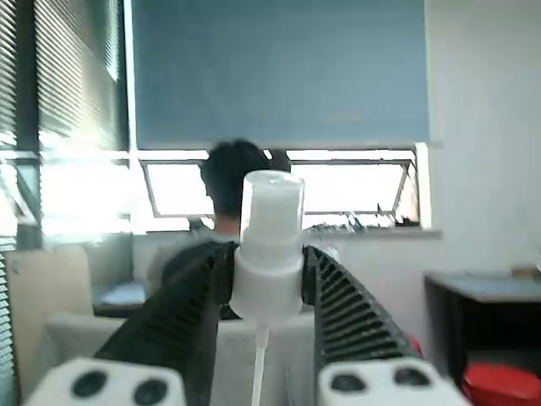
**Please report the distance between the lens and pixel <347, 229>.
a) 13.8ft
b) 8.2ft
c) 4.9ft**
b)

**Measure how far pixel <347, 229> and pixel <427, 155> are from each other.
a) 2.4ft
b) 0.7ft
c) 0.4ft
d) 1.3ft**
a)

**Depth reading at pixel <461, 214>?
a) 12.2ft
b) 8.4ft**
b)

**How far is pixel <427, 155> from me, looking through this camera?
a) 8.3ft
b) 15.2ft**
a)

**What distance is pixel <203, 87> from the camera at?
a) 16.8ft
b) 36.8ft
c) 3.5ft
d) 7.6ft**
d)

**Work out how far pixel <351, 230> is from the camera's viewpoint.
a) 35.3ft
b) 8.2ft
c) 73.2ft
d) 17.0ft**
b)

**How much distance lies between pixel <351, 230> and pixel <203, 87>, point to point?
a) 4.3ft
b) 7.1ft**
a)

